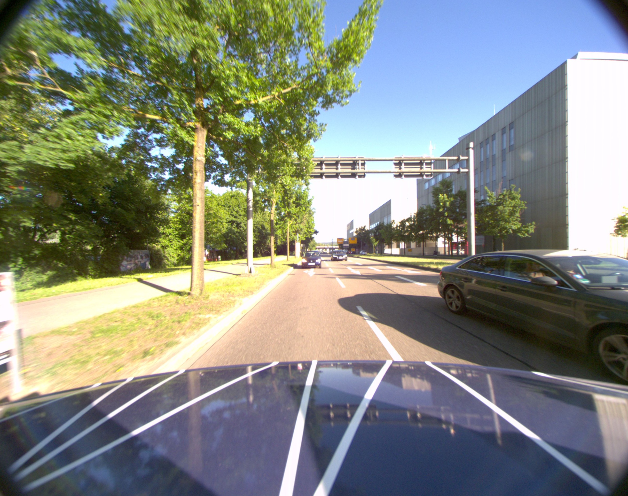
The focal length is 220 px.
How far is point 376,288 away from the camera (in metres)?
8.98

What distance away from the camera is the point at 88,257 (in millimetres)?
13043

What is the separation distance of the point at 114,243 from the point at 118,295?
923 centimetres

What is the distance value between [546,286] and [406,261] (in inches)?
742

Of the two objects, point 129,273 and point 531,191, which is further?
point 531,191

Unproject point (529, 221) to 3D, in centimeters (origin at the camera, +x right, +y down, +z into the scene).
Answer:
(2964, -403, 3047)

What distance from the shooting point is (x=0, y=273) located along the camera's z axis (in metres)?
8.21

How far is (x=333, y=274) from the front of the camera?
1442cm

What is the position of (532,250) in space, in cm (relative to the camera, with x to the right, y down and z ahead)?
(2964, -3, 3010)

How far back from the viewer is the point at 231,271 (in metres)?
15.8

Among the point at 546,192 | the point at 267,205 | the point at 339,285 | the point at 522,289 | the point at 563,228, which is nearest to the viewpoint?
the point at 522,289

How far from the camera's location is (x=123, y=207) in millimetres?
12819

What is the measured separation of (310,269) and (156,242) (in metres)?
12.0

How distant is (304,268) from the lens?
60.5ft

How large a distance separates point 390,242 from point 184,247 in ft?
222

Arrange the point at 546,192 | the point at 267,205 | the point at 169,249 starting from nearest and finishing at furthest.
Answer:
the point at 267,205
the point at 169,249
the point at 546,192

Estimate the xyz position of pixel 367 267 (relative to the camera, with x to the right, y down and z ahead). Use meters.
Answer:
(4.40, 1.41, 18.48)

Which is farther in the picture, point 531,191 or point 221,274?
point 531,191

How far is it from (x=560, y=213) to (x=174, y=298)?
39773mm

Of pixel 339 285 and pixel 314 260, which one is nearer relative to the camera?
pixel 339 285

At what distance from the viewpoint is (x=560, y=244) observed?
2666 centimetres

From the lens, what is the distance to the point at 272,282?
1037cm

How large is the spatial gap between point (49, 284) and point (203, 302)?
10522 millimetres
